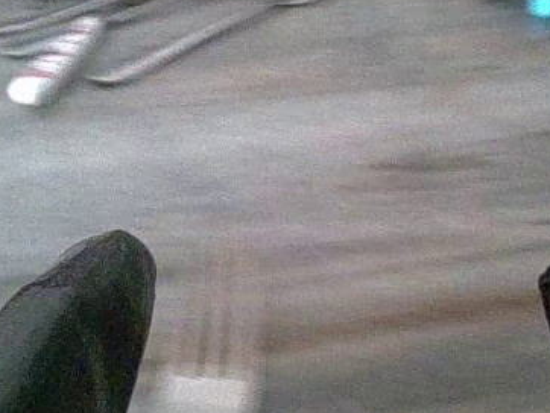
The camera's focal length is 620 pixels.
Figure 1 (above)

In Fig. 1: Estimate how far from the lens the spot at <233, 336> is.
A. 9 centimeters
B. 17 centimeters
B.
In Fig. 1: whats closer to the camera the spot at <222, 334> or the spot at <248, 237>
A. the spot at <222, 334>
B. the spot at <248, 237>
A.
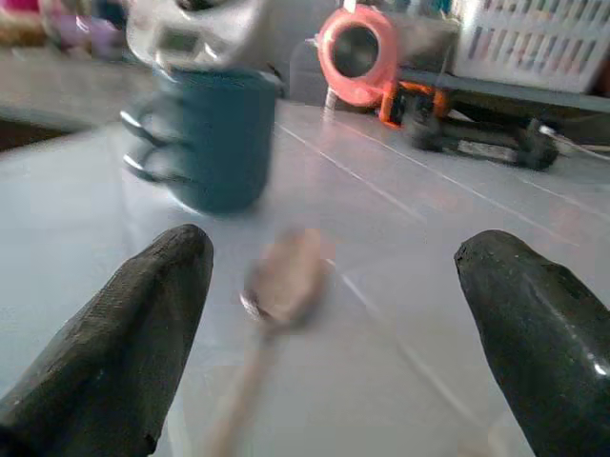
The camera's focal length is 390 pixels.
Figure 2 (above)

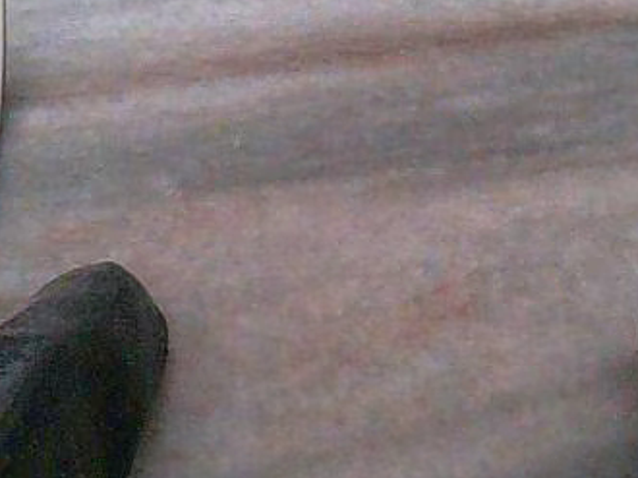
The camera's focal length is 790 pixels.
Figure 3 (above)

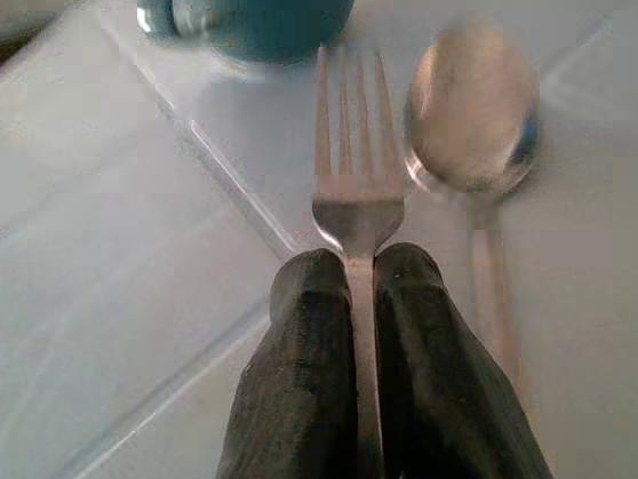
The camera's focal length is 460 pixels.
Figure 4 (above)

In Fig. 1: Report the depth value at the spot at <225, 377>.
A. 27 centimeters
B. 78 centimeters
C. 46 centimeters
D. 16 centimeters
D.
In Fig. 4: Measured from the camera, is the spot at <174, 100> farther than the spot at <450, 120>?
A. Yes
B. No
A.
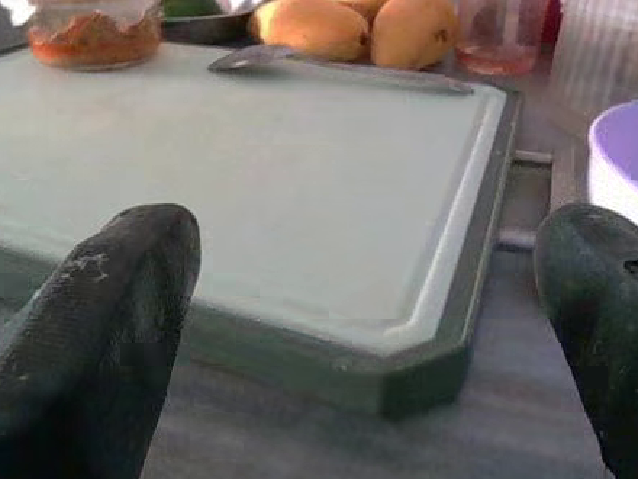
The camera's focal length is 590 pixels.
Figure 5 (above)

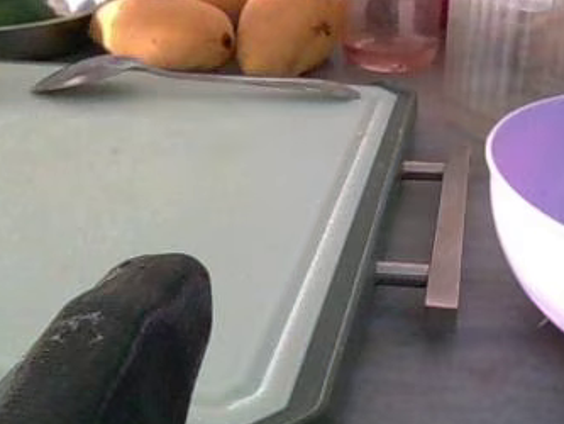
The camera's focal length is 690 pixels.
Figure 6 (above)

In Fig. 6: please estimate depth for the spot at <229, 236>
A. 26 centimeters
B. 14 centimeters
A.
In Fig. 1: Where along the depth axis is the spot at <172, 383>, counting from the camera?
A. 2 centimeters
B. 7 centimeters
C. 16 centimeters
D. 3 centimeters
C.
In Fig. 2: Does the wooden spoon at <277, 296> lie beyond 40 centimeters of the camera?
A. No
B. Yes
A.
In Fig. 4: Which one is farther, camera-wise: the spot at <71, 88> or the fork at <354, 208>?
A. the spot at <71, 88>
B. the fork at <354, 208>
A.
